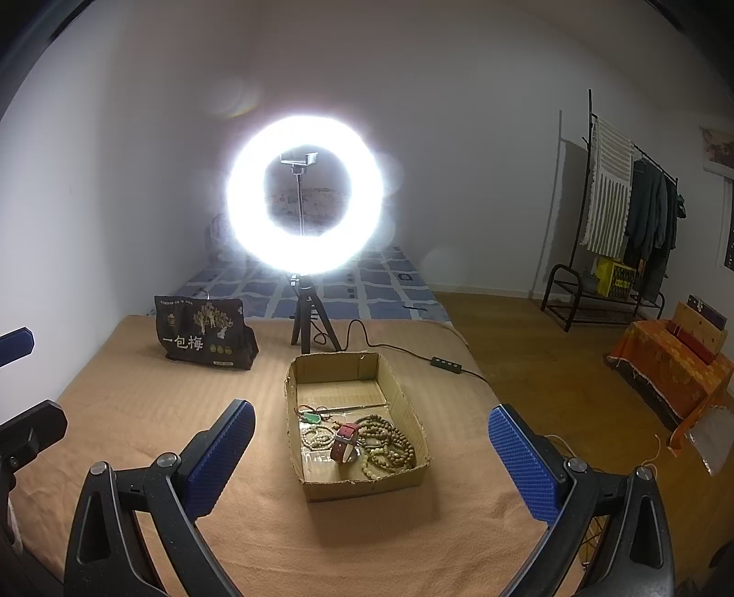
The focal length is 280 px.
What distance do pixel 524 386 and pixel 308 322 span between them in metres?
1.006

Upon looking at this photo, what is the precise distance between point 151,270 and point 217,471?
101.0 cm

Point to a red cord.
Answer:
[313,418]

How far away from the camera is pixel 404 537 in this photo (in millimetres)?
273

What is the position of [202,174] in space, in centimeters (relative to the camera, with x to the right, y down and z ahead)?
(-76.2, -66.2, 100.2)

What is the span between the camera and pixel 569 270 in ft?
4.962

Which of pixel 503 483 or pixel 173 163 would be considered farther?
pixel 173 163

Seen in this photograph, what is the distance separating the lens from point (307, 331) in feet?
1.783

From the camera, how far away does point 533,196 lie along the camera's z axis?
1675 millimetres

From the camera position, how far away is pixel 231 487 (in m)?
0.307

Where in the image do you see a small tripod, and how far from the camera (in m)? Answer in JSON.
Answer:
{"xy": [306, 315], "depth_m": 0.539}

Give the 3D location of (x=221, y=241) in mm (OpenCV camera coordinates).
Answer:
(-693, -363, 1163)

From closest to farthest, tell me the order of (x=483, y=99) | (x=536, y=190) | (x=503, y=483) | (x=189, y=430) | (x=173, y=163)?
(x=503, y=483) → (x=189, y=430) → (x=173, y=163) → (x=483, y=99) → (x=536, y=190)

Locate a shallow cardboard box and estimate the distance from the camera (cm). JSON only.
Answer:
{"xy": [367, 485], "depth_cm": 29.7}

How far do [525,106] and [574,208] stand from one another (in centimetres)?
89.6

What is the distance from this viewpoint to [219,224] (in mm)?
1121

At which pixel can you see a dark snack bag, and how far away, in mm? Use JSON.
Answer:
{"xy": [204, 333], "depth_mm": 519}

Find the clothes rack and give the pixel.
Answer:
[629,211]

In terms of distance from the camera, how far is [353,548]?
25.6 centimetres

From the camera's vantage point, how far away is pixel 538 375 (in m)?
1.144

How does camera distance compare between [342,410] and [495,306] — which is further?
[495,306]

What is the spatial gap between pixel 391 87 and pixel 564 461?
74.96 inches
